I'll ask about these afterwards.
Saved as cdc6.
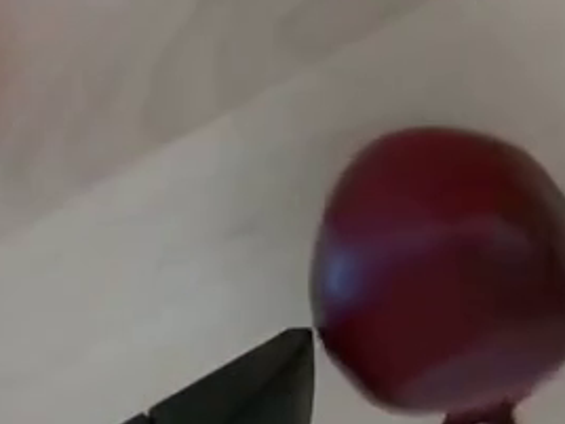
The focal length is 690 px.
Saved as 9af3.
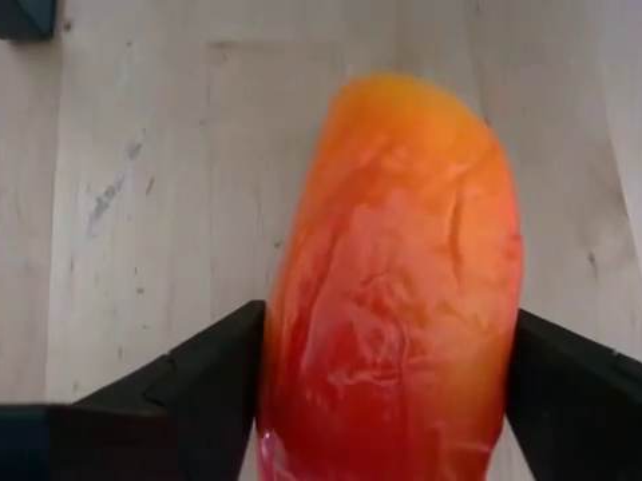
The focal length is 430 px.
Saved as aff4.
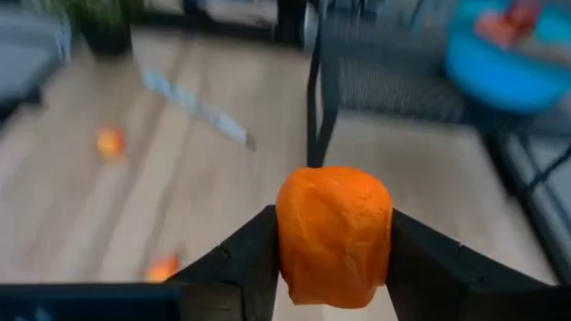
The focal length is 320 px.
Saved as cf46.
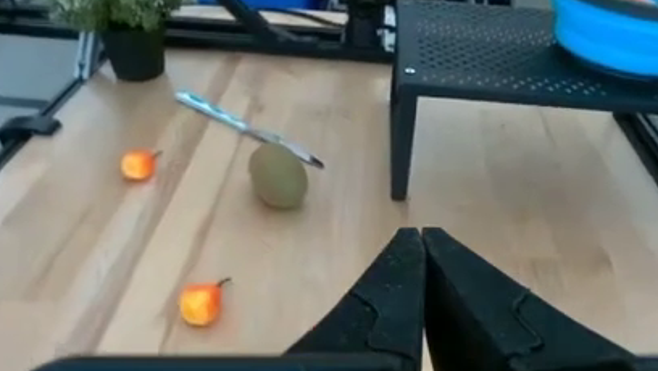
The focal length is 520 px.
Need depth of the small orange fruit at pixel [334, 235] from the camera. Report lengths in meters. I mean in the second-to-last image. 0.087 meters
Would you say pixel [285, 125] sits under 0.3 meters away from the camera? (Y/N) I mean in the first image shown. Y
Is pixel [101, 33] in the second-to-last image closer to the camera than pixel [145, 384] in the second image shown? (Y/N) N
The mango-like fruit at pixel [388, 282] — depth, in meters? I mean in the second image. 0.081 meters
